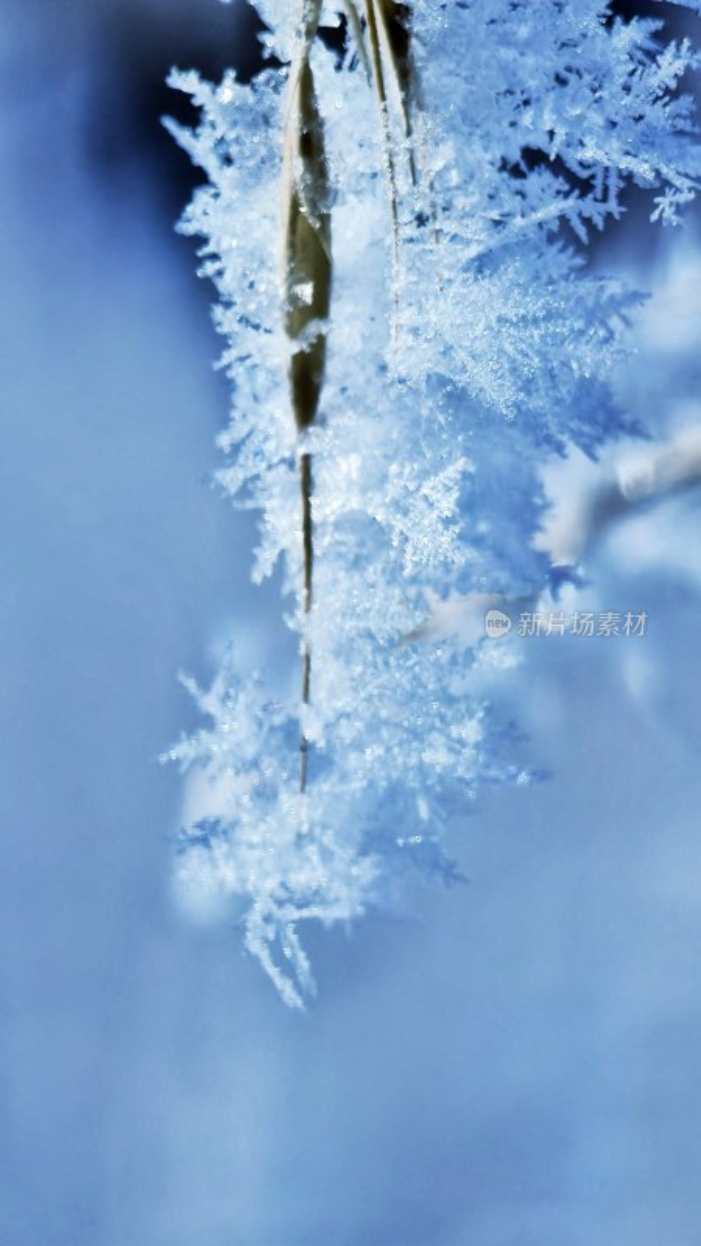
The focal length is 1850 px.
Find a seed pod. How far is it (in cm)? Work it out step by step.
Location: (306, 248)
Edges: (306, 52), (306, 425)
Apparent size = 425 − 52 = 373 px
True size ≈ 1.2 cm
Depth = focal length × true size / apparent size = 1850 × 1.2 / 373 = 6.0 cm
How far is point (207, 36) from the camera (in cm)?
6.0
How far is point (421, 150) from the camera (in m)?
0.06
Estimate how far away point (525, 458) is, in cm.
6.1
